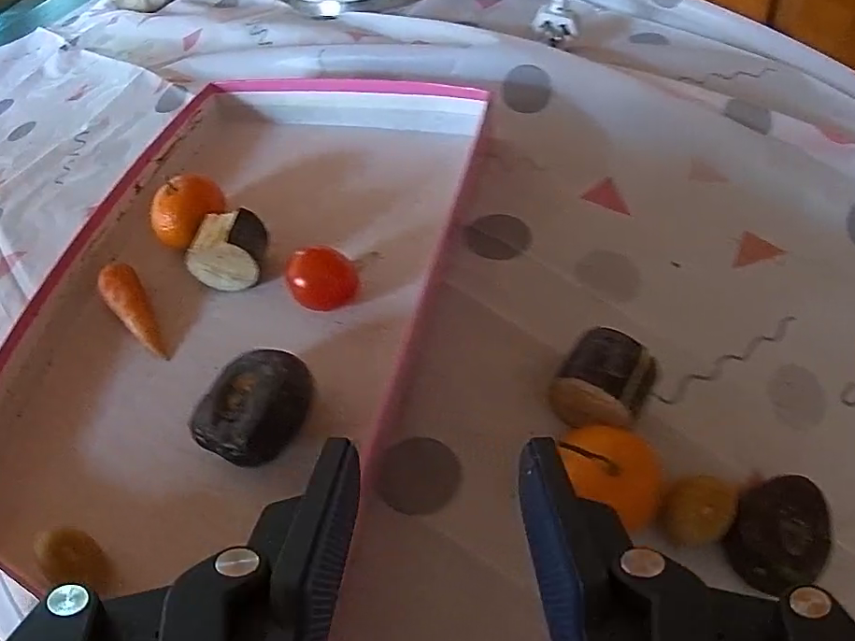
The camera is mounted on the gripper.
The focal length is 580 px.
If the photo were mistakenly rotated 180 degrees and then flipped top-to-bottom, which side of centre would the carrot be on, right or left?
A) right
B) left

A)

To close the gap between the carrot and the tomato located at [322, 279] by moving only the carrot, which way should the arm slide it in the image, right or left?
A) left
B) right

B)

